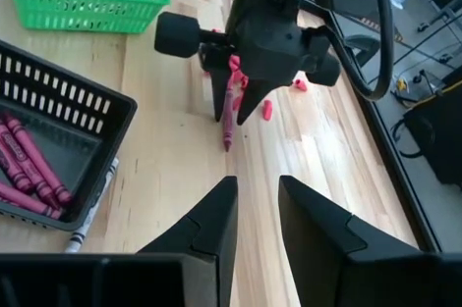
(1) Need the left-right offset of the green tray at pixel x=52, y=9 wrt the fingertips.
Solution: Left by 182 millimetres
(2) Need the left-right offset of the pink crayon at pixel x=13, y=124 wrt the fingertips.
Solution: Left by 183 millimetres
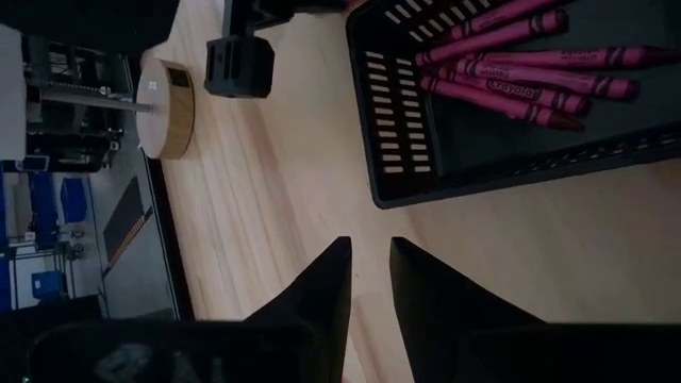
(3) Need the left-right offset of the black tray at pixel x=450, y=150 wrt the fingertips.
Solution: Right by 56 millimetres
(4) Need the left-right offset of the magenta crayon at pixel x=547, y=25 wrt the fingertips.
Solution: Right by 91 millimetres
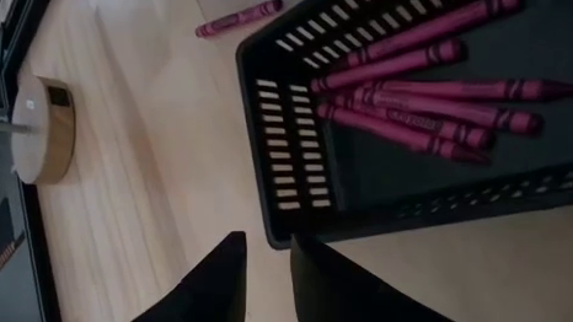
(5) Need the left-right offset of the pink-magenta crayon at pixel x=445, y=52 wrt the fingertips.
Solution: Right by 88 millimetres
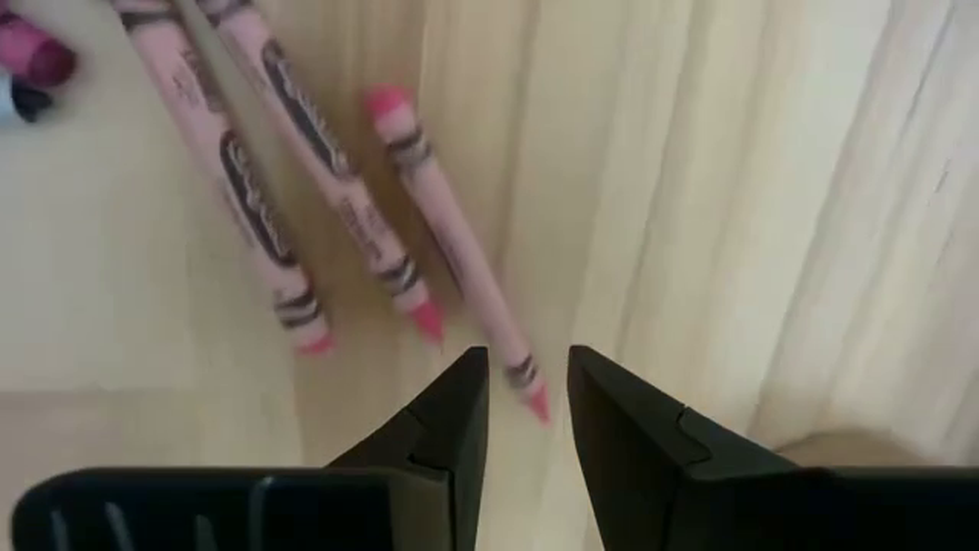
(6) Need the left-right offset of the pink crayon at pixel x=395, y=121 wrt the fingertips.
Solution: Left by 30 millimetres
